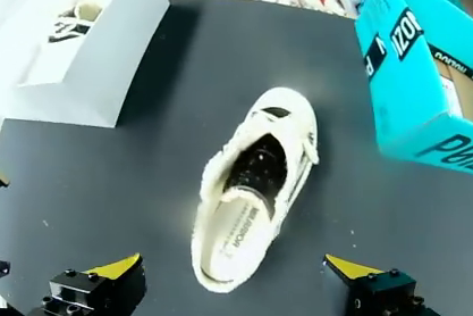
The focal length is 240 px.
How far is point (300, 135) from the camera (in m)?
0.246
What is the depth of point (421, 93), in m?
0.203
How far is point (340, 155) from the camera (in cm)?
31.6
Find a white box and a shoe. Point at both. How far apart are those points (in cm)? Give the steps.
White box: at (98, 43), depth ≈ 24.0 cm
Shoe: at (252, 198), depth ≈ 22.0 cm
Offset in the image plane ≈ 27.4 cm
Depth offset = 24.0 − 22.0 = 2.0 cm
Straight-line distance = √(offset in the image plane² + depth offset²) = √(27.4² + 2.0²) = 27.5 cm
